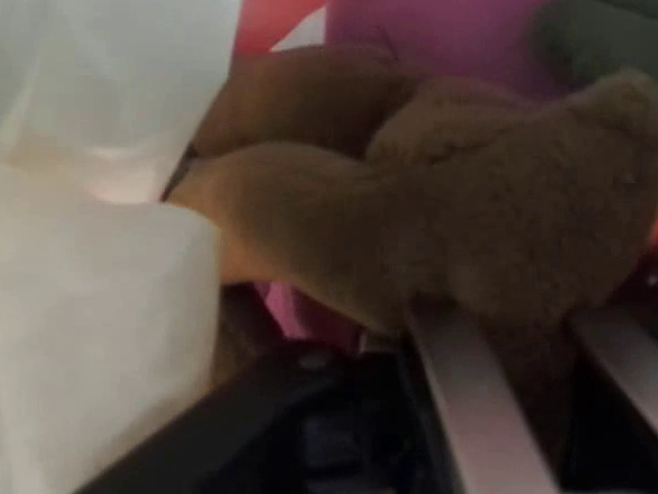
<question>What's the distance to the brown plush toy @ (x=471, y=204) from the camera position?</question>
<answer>Looks like 126 mm.</answer>
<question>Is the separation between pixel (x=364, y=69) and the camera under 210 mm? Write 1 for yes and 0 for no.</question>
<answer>1</answer>
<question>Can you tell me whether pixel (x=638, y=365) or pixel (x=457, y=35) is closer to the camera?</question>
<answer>Going with pixel (x=638, y=365).</answer>
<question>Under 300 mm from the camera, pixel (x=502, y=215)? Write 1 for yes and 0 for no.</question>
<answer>1</answer>
